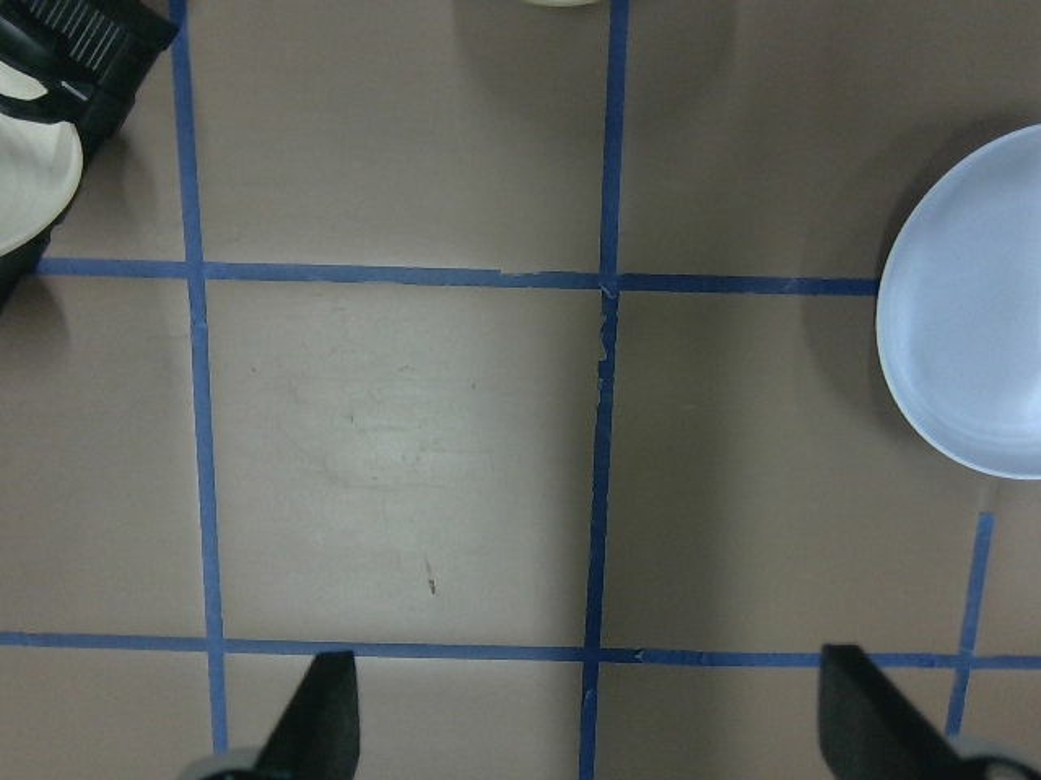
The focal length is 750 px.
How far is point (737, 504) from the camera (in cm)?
46.5
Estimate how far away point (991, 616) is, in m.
0.481
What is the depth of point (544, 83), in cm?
41.6
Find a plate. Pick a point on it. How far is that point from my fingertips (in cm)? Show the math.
Where the fingertips would meet: pixel (583, 663), depth ≈ 16.0 cm
Plate: pixel (960, 293), depth ≈ 43.7 cm
Ahead = object depth - fingertip depth = 43.7 - 16.0 = 27.7 cm
Right of the fingertips ≈ 24.0 cm
Down from the fingertips ≈ -11.5 cm
Total distance = √(ahead² + right² + down²) = √(27.7² + 24.0² + (-11.5)²) = 38.4 cm
